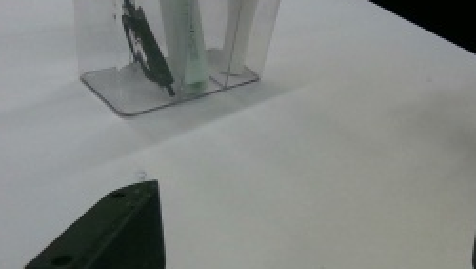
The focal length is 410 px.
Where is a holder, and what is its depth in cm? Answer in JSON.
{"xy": [176, 16], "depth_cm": 23.9}
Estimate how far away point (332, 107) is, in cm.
33.7
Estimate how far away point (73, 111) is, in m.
0.252
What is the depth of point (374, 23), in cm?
53.6
